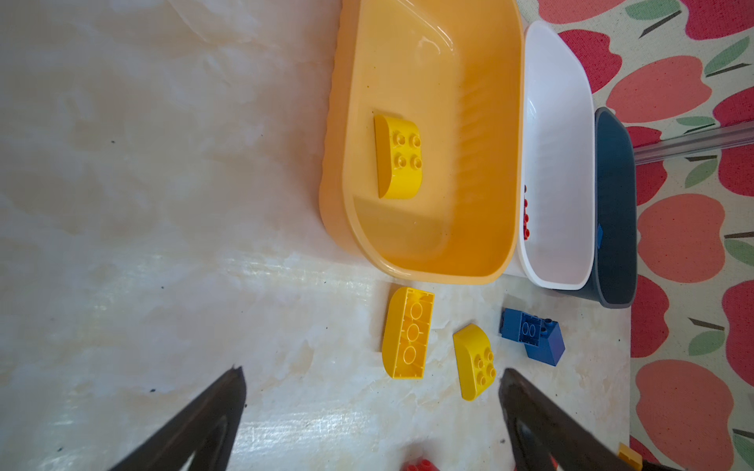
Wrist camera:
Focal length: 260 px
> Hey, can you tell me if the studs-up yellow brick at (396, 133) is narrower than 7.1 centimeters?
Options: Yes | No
Yes
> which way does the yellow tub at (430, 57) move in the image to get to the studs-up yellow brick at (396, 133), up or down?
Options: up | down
down
